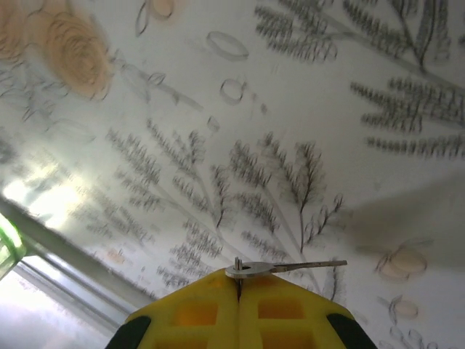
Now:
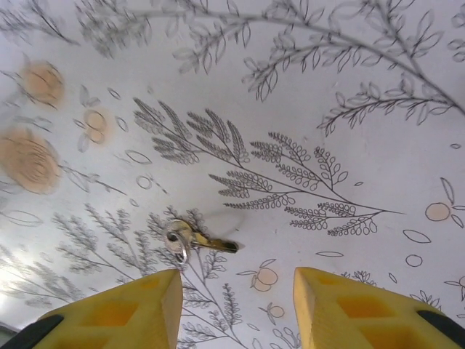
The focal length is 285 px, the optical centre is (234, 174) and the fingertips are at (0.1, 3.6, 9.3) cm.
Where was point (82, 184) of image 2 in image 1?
[142, 88]
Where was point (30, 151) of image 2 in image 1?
[73, 34]
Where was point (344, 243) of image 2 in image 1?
out of view
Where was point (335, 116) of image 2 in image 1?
out of view
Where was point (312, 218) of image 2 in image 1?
out of view
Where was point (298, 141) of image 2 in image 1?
out of view
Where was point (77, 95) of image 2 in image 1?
out of view
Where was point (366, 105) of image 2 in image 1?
out of view
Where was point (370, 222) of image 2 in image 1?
out of view
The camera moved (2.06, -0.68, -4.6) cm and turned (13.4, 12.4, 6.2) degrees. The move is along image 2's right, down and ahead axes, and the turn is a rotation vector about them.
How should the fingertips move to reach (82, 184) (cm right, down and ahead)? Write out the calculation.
In image 1: (142, 88)
Lens distortion: small
Without the rotation = (142, 88) rotated by (-13.4, -12.4, -6.2) degrees = (67, 167)
Parallax in y = 167 − 184 = -17 px
Pixels from centre = 167 − 174 = -7 px
Depth = (focal length × move down − pixels from centre × move ahead) / parallax = (285 × (-0.68) − (-7) × (-4.6)) / (-17) = (-193.8 − 32.2) / (-17) = -226 / (-17) = 13.3 cm
Right of the camera = (x − centre x) × depth / focal length = (82 − 234) × 13.3 / 285 = -7.1 cm
Down from the camera = (y − centre y) × depth / focal length = (184 − 174) × 13.3 / 285 = 0.5 cm
Offset = (right, down, depth) − fingertips = (-7.1, 0.5, 13.3) − (0.1, 3.6, 9.3) = (-7.2, -3.1, 4.0) cm
Between the fingers? no
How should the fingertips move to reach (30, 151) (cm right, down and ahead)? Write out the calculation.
In image 1: (73, 34)
Lens distortion: small
Without the rotation = (73, 34) rotated by (-13.4, -12.4, -6.2) degrees = (-15, 116)
Parallax in x = -15 − 30 = -45 px
Pixels from centre = -15 − 234 = -249 px
Depth = (focal length × move right − pixels from centre × move ahead) / parallax = (285 × 2.06 − (-249) × (-4.6)) / (-45) = (587.1 − 1145.4) / (-45) = -558.3 / (-45) = 12.4 cm
Right of the camera ≈ -9.0 cm
Down from the camera ≈ -1.0 cm
Offset = (right, down, depth) − fingertips = (-9.0, -1.0, 12.4) − (0.1, 3.6, 9.3) = (-9.1, -4.6, 3.1) cm
Between the fingers? no
